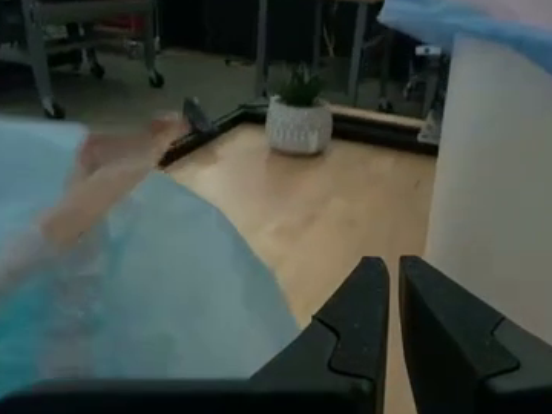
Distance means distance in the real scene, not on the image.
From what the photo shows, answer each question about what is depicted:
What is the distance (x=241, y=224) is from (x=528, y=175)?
327 mm

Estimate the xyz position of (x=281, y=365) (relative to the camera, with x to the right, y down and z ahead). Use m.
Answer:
(0.001, 0.020, 0.063)

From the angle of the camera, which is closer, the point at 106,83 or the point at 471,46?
the point at 471,46

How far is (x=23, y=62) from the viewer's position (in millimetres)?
3406

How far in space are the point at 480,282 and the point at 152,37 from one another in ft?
13.934

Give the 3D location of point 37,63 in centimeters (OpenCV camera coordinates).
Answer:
(-150.9, -92.4, 340.5)

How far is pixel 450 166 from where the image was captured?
0.921 ft

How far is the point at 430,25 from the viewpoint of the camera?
0.826 ft

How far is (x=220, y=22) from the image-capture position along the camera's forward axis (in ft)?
14.917

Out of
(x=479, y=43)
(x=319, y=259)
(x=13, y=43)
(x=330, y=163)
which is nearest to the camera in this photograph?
(x=479, y=43)

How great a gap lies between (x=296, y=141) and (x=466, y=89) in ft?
1.460

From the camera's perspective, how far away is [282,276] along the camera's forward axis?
0.445m

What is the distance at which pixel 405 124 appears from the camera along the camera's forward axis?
824 millimetres

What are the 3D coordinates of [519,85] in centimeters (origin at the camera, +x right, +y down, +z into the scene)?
(12.1, -6.1, 23.1)

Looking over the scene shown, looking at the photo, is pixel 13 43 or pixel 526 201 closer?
pixel 526 201

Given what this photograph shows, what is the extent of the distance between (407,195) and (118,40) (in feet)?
13.287

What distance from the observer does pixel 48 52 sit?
3688mm

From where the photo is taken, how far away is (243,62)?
482.6cm

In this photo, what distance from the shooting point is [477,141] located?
10.20 inches

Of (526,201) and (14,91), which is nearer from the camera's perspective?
(526,201)

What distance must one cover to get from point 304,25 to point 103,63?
1.808 m

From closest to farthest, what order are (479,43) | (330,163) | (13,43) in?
(479,43)
(330,163)
(13,43)

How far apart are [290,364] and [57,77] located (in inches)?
176.60
